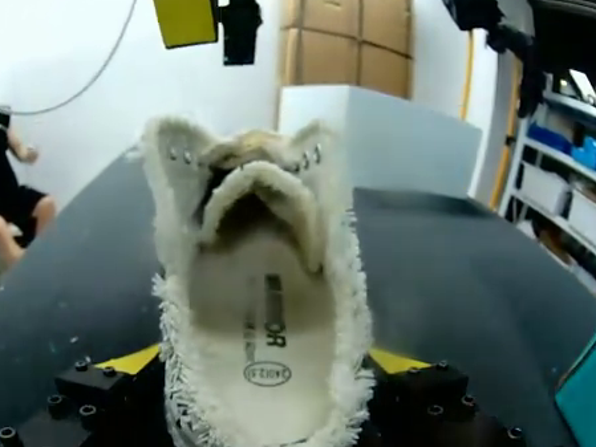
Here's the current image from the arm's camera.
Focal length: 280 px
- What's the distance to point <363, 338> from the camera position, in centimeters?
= 8.4
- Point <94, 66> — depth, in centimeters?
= 103.8
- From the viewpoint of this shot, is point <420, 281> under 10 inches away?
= yes
